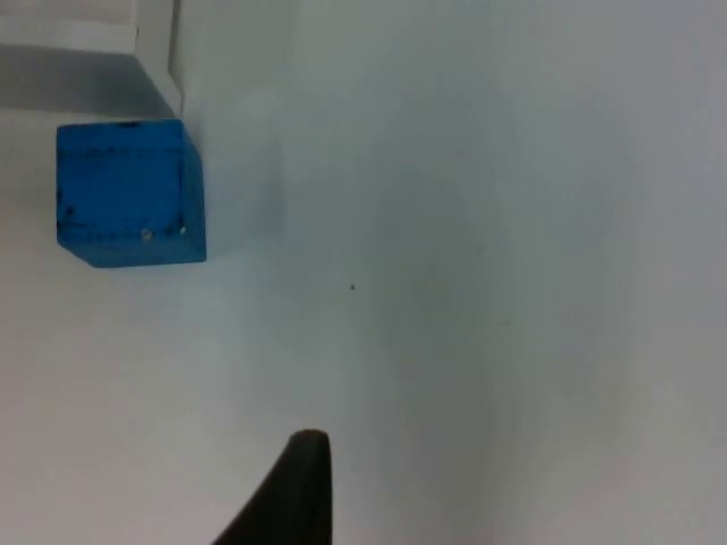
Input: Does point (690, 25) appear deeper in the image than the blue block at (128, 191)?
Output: yes
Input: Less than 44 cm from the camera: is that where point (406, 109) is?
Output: yes
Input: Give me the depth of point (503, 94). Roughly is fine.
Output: 35 cm
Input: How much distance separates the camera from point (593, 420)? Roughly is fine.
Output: 32 cm
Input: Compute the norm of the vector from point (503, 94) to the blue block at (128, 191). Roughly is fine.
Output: 19 cm
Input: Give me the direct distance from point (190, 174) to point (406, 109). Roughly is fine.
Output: 11 cm
